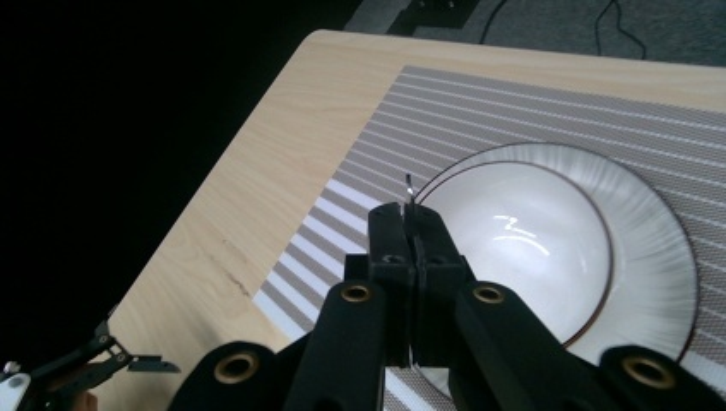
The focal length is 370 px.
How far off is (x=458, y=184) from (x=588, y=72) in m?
0.169

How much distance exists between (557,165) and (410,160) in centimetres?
13.2

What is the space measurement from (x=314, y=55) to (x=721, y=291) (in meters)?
0.485

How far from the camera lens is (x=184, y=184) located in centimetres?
82.5

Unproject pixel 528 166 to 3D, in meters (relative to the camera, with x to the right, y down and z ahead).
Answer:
(0.095, -0.022, 0.213)

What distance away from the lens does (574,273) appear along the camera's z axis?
21.6cm

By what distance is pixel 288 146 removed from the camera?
45.9 centimetres

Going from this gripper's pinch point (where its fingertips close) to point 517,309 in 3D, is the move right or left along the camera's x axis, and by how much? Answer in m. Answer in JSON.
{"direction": "right", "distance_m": 0.018}

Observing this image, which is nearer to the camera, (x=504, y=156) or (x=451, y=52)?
(x=504, y=156)

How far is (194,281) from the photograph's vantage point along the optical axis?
0.442 meters

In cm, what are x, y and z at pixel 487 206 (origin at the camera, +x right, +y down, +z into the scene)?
(7.9, 0.1, 23.7)

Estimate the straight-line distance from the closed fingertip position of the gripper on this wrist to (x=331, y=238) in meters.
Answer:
0.255

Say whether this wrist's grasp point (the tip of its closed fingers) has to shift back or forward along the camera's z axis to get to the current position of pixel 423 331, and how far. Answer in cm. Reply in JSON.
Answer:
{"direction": "back", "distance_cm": 3.4}

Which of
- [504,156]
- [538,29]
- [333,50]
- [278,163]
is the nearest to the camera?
[504,156]

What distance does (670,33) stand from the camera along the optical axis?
0.991 m

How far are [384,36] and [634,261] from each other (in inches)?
14.32

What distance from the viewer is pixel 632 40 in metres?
1.033

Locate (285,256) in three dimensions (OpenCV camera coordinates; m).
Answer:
(-0.080, 0.052, 0.385)

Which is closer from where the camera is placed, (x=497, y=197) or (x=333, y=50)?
(x=497, y=197)

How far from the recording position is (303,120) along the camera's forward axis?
18.28 inches

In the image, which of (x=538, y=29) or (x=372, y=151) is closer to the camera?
(x=372, y=151)

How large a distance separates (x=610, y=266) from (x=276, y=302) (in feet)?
0.934

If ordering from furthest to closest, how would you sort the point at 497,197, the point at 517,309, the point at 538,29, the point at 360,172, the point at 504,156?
the point at 538,29, the point at 360,172, the point at 504,156, the point at 497,197, the point at 517,309

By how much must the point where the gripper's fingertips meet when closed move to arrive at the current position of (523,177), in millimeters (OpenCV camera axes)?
(85, -23, 105)

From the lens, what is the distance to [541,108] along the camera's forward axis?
0.308 m

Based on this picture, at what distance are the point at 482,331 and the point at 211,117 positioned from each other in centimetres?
95.5

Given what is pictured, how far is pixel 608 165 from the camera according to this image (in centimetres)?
23.4
